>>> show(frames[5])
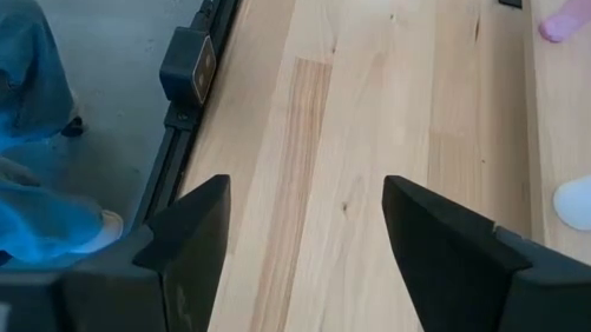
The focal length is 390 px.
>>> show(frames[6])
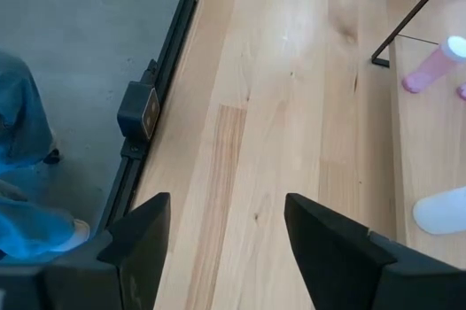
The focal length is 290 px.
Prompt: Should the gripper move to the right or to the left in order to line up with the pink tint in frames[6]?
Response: right

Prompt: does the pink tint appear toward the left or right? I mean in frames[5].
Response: right

